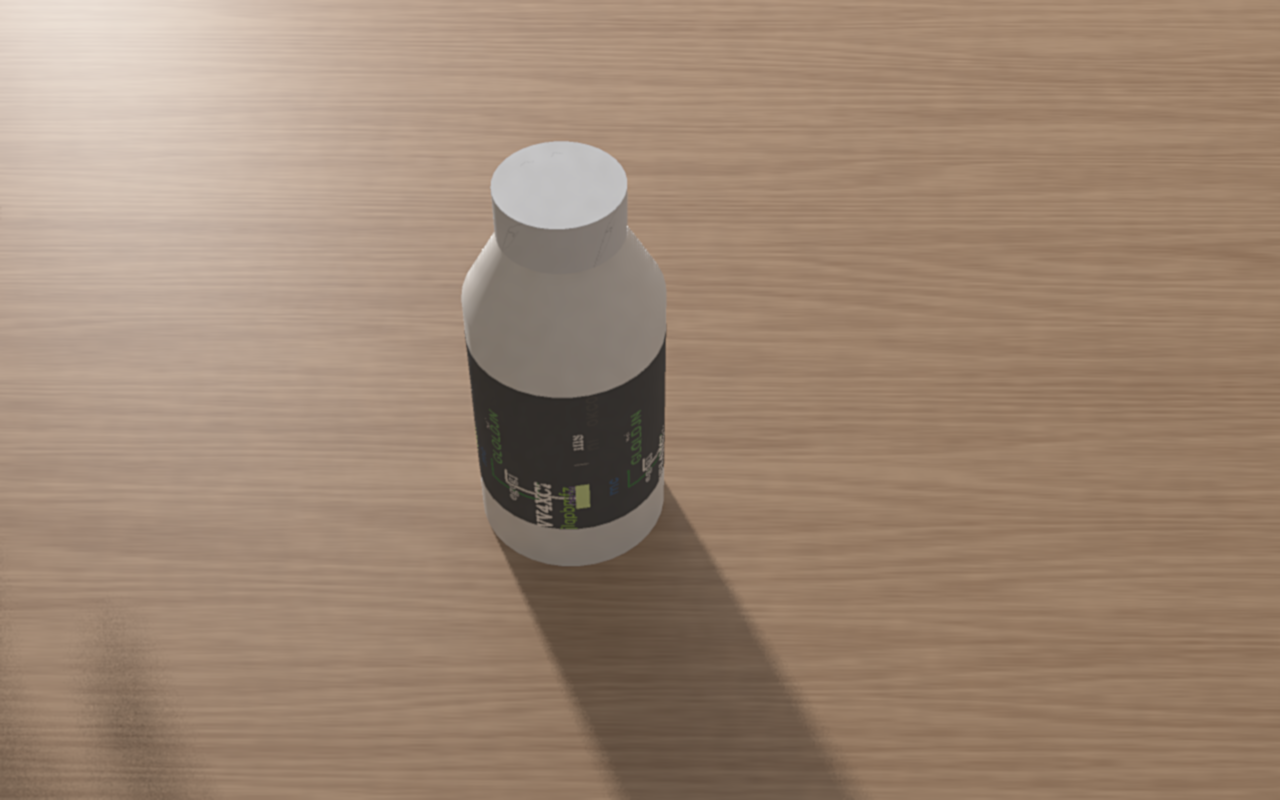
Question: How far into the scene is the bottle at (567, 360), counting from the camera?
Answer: 37.4 centimeters

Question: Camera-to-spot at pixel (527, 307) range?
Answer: 37.1 centimeters

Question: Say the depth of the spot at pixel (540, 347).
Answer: 37.4 centimeters

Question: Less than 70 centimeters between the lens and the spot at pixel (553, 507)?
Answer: Yes

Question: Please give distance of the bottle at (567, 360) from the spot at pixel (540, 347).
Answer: 0.7 centimeters

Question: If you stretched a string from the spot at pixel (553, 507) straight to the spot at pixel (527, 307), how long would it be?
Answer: 6.2 centimeters

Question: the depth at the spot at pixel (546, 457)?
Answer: 39.8 centimeters

